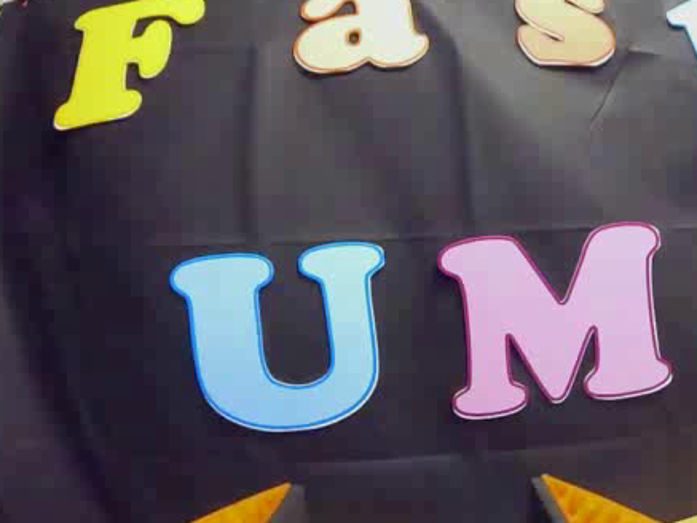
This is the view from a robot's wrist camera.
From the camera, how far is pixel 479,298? about 79.1cm
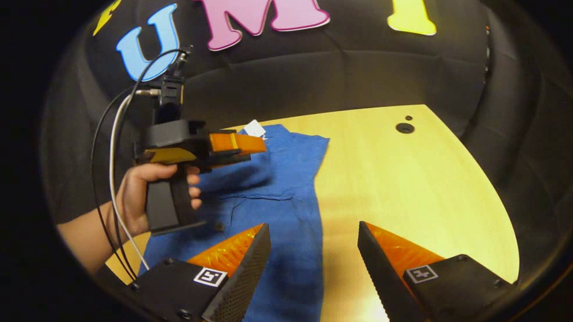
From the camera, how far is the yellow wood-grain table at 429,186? about 28.5cm
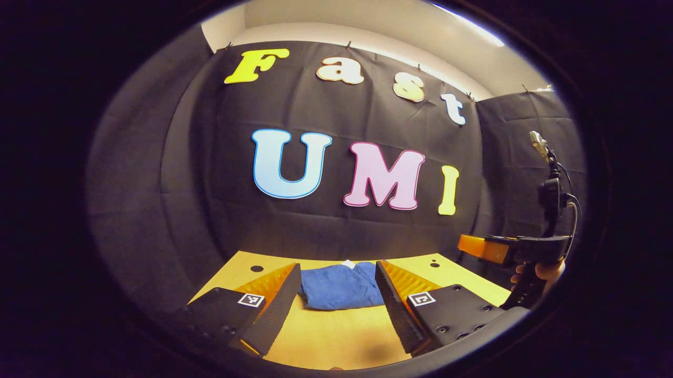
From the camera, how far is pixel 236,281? about 49.7cm
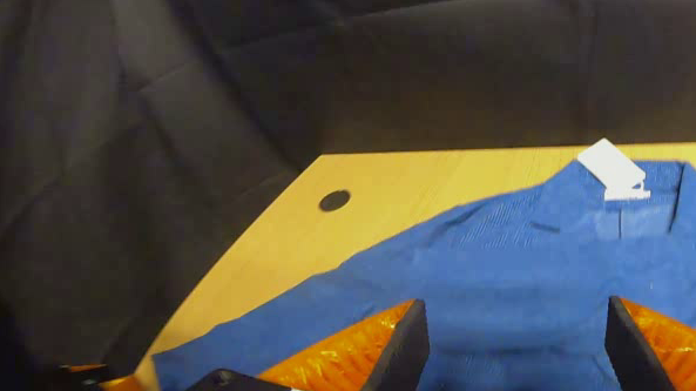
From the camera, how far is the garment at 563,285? about 29.8cm
